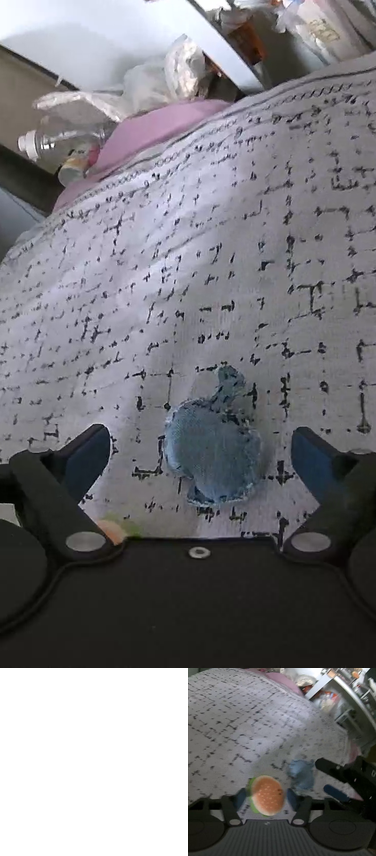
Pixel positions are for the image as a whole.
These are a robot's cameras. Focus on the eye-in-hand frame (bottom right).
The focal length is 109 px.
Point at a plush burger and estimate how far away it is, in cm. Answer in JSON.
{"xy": [268, 795], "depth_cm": 12.7}
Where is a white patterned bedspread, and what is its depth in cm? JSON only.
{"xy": [224, 725], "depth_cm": 20.1}
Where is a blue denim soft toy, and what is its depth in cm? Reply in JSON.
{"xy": [301, 775], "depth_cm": 18.8}
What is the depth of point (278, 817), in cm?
15.9
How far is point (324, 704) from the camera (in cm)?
65.6
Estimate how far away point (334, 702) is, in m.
0.604
